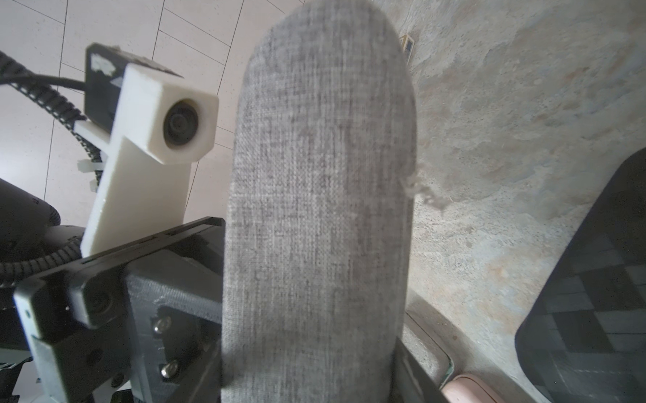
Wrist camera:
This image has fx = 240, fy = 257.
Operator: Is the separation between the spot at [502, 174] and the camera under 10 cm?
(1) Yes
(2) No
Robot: (2)
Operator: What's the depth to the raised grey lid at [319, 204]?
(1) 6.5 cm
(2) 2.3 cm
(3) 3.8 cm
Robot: (1)
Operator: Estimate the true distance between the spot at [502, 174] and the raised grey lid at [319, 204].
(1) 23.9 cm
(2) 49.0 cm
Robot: (1)
